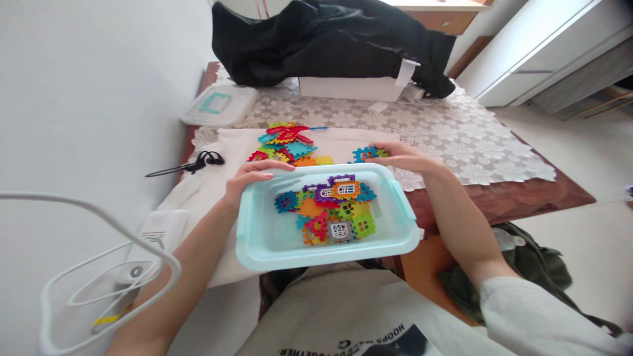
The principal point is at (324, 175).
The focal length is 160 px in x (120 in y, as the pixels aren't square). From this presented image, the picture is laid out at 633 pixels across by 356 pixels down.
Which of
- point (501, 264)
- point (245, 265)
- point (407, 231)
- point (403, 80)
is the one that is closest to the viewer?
point (245, 265)

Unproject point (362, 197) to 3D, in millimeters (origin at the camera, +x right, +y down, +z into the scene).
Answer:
(69, 53, 286)

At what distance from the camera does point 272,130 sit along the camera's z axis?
414mm

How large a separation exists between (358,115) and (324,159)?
0.261 m

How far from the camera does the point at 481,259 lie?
0.903 feet

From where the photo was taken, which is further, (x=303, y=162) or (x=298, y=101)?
(x=298, y=101)

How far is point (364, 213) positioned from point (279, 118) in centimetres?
43.6

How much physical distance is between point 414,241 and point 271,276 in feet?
1.511

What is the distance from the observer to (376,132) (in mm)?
452

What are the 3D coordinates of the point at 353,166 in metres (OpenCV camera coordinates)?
(0.052, -0.020, 0.276)

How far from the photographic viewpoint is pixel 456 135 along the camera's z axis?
0.495 metres

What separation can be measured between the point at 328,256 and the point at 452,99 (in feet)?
2.693

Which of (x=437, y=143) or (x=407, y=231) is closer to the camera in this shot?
(x=407, y=231)

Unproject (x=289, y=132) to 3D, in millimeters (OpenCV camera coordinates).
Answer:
(-89, -146, 406)

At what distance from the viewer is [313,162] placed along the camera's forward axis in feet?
1.235

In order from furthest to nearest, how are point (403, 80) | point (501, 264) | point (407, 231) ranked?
point (403, 80)
point (501, 264)
point (407, 231)

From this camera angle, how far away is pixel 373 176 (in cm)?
29.4

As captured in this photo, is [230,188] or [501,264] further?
[501,264]

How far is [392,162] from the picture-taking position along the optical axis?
0.300 m

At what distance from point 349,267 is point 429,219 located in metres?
0.292

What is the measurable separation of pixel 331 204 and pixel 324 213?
0.026 meters

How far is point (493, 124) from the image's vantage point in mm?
540

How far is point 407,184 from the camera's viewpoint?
1.288 ft
